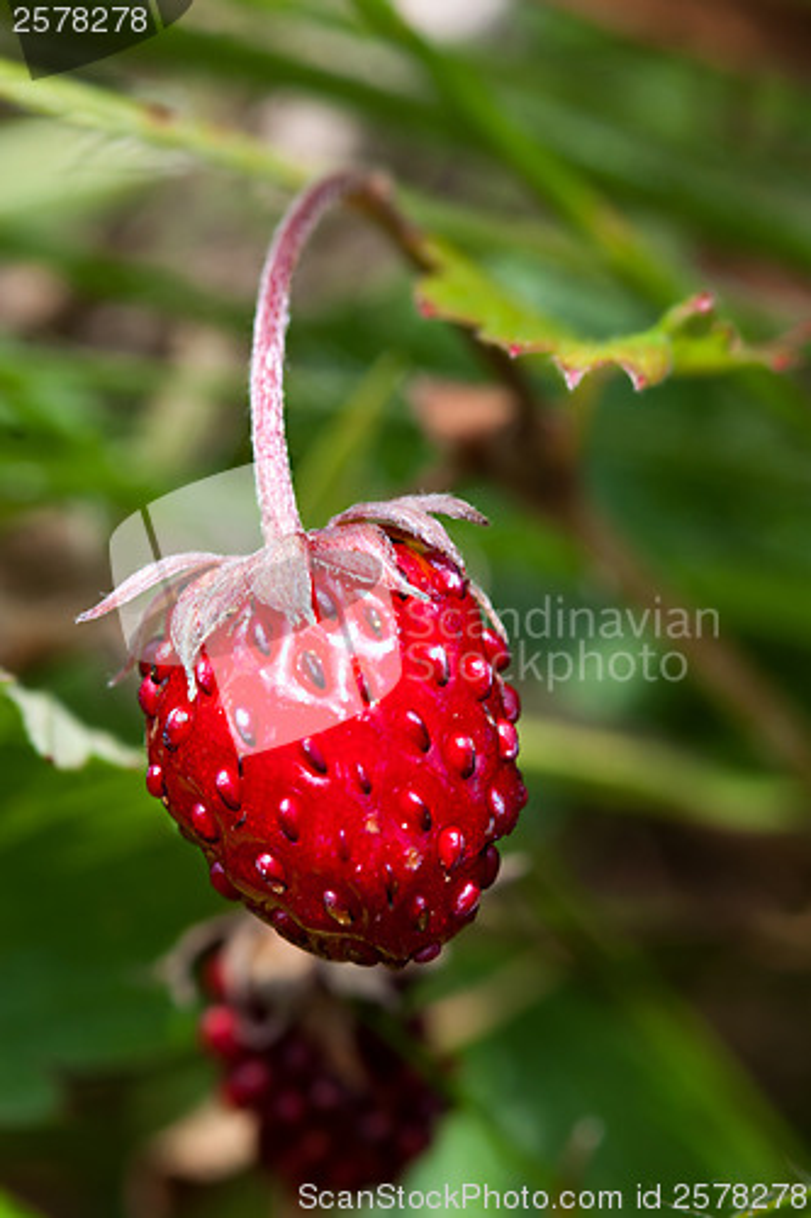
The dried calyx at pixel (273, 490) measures 11 millimetres across.
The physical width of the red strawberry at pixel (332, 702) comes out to 11 millimetres.
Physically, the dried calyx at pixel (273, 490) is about 17 millimetres in length.
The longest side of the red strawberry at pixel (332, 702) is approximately 24 millimetres.
